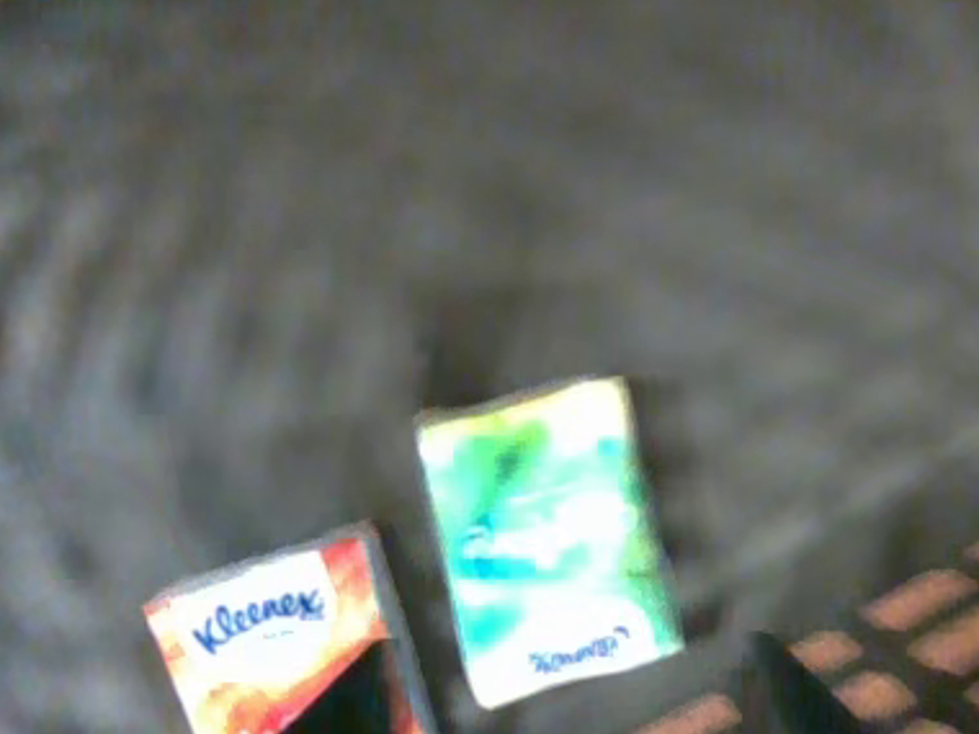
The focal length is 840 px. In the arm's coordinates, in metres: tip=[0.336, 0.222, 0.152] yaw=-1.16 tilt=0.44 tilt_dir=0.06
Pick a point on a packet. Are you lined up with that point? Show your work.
Packet: pixel (557, 573)
Where the gripper would land: (496, 493)
Error right in the picture ~ 0.016 m
Error up in the picture ~ -0.020 m
Picture right, in the arm's axes = (cos(yaw), sin(yaw)) = (cos(-1.16), sin(-1.16)) = (0.399, -0.917)
Picture up, in the arm's axes = (-sin(yaw), cos(yaw)) = (0.917, 0.399)
Move = error right * picture right + error up * picture up = 0.016 * (0.399, -0.917) + (-0.020) * (0.917, 0.399) = (-0.012, -0.023) m
Target = tip + move = (0.336, 0.222) + (-0.012, -0.023) = (0.324, 0.199) m
Length of the move = sqrt((-0.012)**2 + (-0.023)**2) = 0.026 m
Lined up (within 0.02 m)? 0.026 >= 0.02, so no
